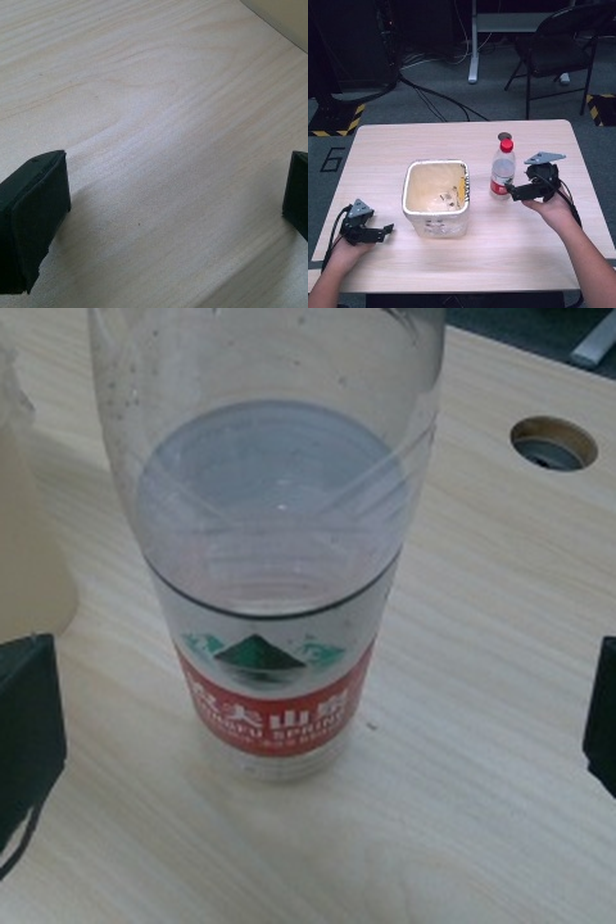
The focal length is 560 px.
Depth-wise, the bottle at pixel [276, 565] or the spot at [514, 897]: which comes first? The bottle at pixel [276, 565].
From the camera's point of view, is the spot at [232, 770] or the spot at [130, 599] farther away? The spot at [130, 599].
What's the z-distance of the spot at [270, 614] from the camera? Approx. 4.3 inches.
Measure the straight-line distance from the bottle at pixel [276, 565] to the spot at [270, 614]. Approx. 0.4 inches.
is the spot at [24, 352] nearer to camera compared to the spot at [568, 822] Nope.
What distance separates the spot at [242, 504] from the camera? Approx. 3.8 inches.
